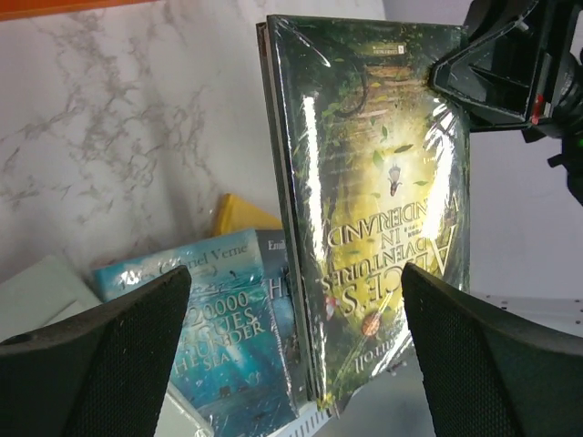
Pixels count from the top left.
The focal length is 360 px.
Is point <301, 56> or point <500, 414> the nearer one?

Point <500, 414>.

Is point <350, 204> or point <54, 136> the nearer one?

Point <350, 204>.

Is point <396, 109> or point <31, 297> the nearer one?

Point <396, 109>.

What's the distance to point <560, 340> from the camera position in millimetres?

About 68 millimetres.

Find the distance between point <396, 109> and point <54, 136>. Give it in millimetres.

About 295 millimetres.

